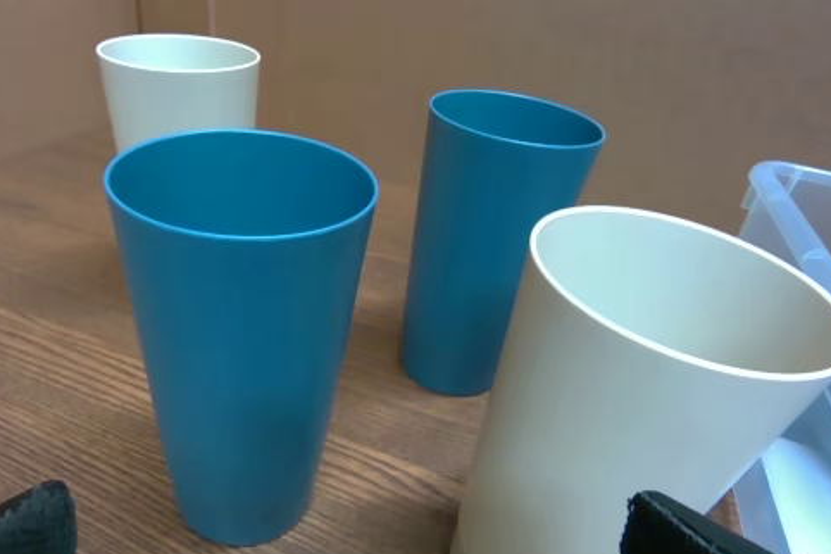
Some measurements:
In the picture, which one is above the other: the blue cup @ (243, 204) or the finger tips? The blue cup @ (243, 204)
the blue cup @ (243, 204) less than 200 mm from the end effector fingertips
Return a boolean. True
